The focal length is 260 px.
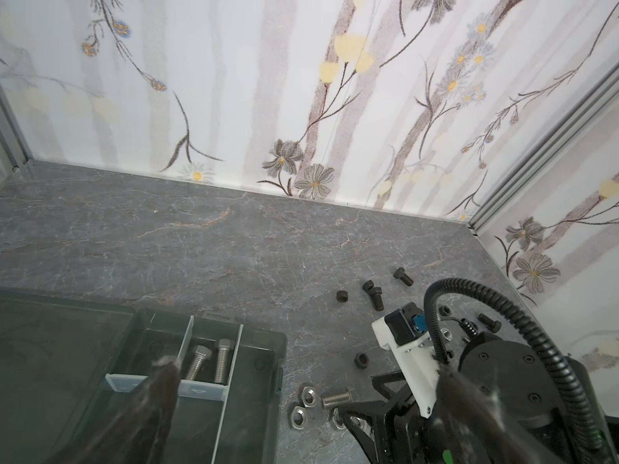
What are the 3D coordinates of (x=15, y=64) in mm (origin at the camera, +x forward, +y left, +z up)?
(405, 469, 249)

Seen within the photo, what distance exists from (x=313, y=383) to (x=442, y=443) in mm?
195

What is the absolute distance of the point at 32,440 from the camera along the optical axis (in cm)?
26.5

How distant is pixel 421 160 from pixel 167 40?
61.3 centimetres

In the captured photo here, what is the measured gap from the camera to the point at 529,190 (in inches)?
30.03

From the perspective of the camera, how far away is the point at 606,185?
0.612 metres

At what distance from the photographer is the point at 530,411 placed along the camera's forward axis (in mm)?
159

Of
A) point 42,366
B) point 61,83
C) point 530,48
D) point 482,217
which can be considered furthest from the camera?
point 482,217

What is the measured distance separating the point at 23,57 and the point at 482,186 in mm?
1077

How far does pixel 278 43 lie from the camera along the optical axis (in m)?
0.459

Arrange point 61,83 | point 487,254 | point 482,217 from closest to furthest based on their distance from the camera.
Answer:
point 61,83 < point 487,254 < point 482,217

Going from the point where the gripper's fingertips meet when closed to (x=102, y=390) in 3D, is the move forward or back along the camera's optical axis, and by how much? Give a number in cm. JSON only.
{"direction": "forward", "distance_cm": 17.8}

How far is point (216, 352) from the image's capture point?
0.363m

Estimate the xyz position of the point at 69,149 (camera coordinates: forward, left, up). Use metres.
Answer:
(0.507, 0.477, 0.153)

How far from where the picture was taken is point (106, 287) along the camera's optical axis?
378 millimetres

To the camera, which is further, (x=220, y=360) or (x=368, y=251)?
(x=368, y=251)

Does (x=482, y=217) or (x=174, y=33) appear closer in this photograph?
(x=174, y=33)

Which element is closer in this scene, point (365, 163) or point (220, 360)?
point (220, 360)

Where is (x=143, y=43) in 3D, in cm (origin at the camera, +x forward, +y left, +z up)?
(42.1, 27.4, 29.2)

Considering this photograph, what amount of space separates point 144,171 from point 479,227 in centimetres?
100.2

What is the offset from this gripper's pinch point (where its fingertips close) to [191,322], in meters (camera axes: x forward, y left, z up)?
(0.241, 0.151, -0.060)

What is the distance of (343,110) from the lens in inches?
22.30

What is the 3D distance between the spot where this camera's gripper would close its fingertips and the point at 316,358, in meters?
0.345

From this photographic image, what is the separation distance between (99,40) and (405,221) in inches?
29.36

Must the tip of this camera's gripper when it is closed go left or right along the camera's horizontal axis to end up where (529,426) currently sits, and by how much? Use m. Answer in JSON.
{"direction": "right", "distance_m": 0.132}

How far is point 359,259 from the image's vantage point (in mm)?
587

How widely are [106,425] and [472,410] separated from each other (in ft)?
0.319
